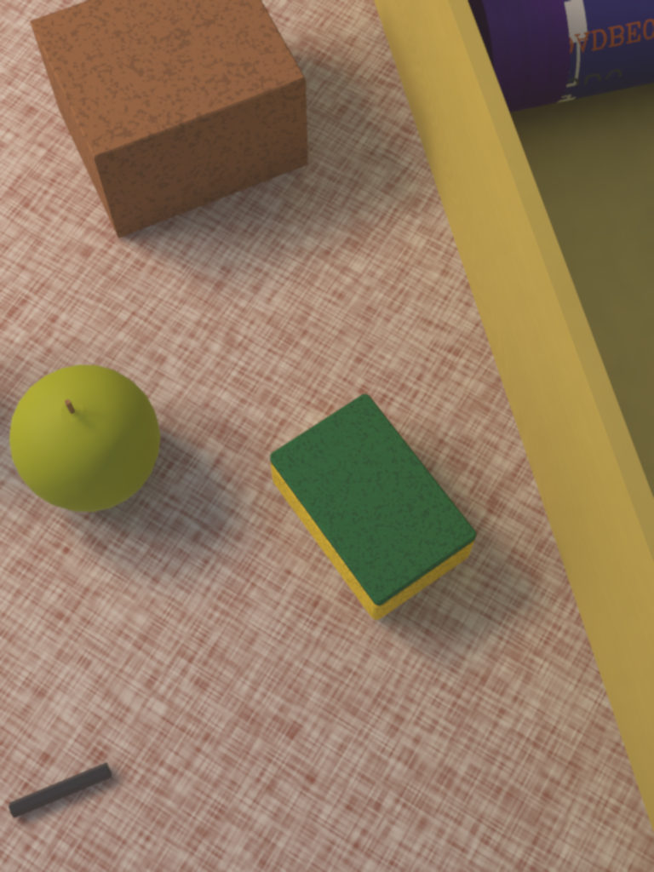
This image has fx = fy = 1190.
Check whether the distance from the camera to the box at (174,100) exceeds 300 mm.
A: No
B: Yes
B
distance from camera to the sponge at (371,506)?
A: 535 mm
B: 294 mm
A
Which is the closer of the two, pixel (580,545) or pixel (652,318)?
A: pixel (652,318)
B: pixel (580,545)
B
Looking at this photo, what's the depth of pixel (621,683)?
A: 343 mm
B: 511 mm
B
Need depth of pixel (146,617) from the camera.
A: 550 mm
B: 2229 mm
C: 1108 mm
A
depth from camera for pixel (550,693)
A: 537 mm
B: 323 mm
A
